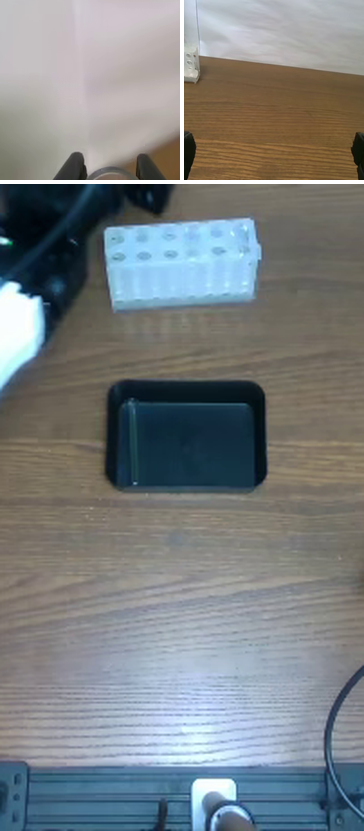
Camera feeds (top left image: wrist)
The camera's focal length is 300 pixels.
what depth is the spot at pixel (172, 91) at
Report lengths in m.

0.414 meters

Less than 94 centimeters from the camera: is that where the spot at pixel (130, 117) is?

yep

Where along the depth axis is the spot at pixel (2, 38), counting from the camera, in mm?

250 millimeters

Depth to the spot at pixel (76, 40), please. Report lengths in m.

0.287 meters

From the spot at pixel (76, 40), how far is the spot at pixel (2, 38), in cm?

7.1 centimeters

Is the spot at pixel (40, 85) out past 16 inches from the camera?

nope

